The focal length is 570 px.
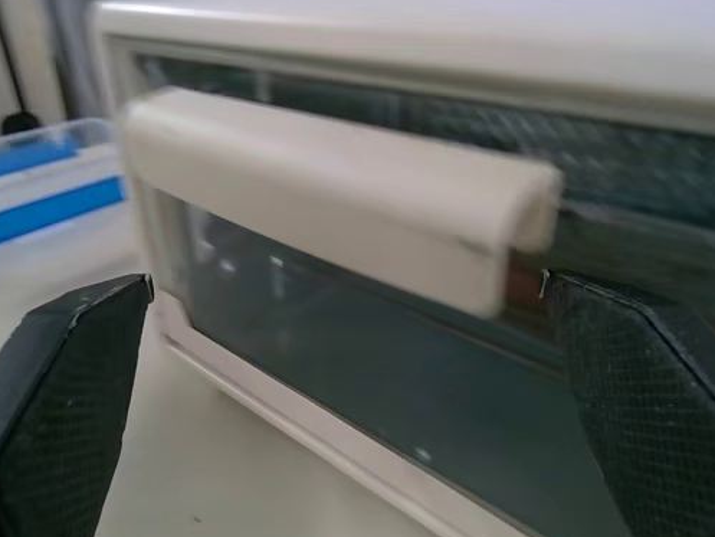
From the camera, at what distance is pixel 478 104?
0.451 ft

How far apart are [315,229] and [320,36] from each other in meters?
0.060

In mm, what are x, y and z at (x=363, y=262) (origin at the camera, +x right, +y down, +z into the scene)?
(1, -1, 130)

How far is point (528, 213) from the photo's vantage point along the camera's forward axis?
10.0 cm

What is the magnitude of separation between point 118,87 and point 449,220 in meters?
0.178

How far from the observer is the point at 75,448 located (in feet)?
0.220

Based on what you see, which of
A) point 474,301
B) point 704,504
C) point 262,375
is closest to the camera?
point 704,504

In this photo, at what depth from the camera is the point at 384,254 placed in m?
0.121

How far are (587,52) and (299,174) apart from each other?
6.6 centimetres

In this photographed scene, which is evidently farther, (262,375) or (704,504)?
(262,375)

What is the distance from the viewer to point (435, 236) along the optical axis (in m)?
0.104

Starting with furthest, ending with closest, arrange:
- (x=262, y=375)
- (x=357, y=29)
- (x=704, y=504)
(x=262, y=375) > (x=357, y=29) > (x=704, y=504)

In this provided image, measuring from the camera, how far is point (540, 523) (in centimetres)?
18.4

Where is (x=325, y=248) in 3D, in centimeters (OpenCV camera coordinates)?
(-0.8, -0.5, 13.7)

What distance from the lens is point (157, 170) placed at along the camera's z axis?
17.5 centimetres

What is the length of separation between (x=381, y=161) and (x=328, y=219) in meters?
0.019

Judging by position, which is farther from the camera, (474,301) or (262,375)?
(262,375)

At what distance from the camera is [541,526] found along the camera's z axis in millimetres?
183

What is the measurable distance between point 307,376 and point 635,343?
0.186m

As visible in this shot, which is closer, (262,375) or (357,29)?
(357,29)

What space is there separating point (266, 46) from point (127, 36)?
7.5cm

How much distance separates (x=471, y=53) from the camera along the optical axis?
0.130m

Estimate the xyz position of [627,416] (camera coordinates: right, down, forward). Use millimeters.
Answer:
(36, 20, 78)
